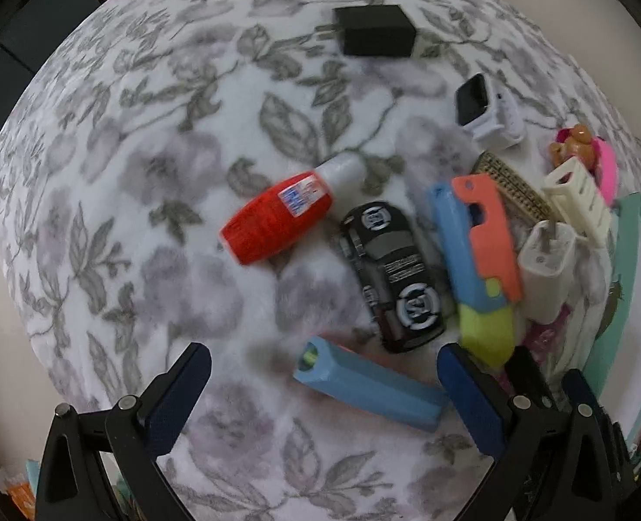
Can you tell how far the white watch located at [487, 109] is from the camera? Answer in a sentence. The range from the camera to the white watch located at [487, 109] is 9.6 centimetres.
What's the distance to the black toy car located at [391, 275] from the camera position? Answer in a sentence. From where the picture was taken, the black toy car located at [391, 275] is about 9.9 centimetres away.
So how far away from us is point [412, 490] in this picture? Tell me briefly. Looking through the camera, point [412, 490] is about 9.4 centimetres away.
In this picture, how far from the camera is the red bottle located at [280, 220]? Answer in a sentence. The camera's distance to the red bottle located at [280, 220] comes out to 10.2 centimetres.
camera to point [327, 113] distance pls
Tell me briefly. Point [327, 113] has a depth from the camera of 12.3 centimetres.
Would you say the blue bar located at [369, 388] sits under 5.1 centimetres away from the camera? No
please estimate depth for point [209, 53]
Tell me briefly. The distance from the camera to point [209, 53] is 14.6 centimetres.
